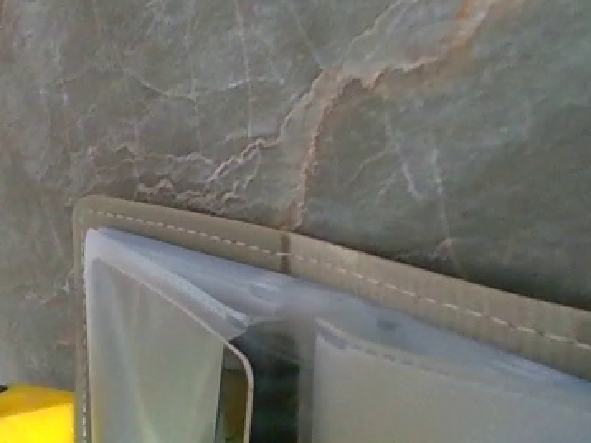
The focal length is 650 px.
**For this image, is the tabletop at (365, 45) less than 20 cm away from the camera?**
Yes

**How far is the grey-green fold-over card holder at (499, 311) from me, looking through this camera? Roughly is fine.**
7 cm

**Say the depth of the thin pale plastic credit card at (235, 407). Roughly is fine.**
9 cm

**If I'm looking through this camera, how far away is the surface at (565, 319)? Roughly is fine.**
7 cm

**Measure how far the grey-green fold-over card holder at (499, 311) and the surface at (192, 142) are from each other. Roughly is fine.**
6 cm

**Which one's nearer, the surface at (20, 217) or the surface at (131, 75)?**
The surface at (131, 75)

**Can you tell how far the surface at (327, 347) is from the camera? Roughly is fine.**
8 cm

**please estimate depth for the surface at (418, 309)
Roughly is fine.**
8 cm

